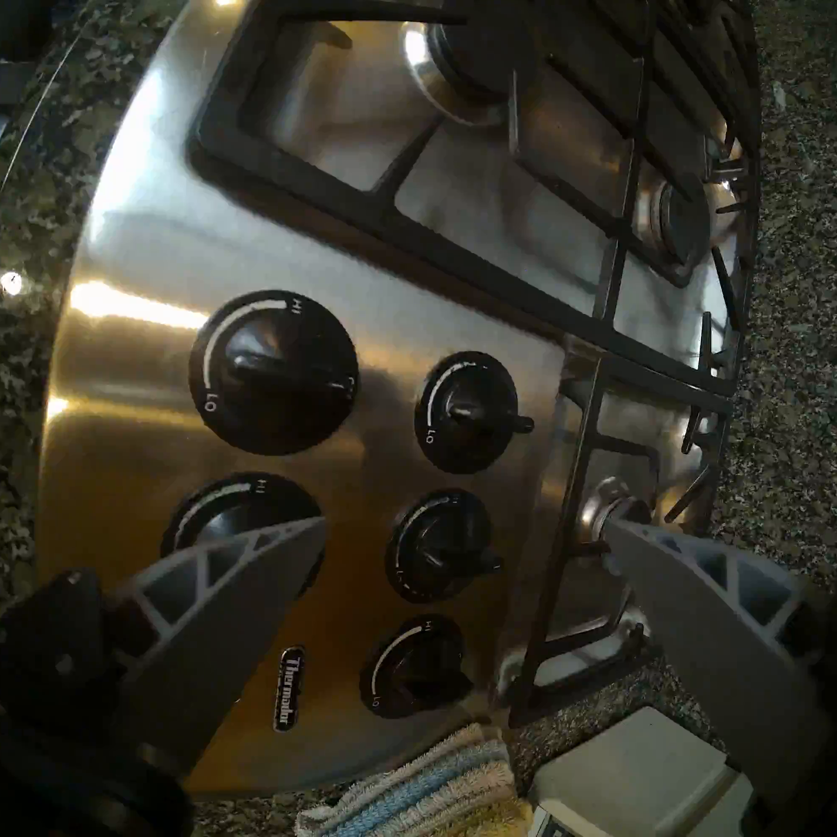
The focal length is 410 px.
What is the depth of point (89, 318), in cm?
12.5
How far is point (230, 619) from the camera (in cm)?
7.3
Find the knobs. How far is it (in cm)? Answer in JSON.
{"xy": [274, 370], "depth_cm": 14.3}
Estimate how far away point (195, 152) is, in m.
0.14
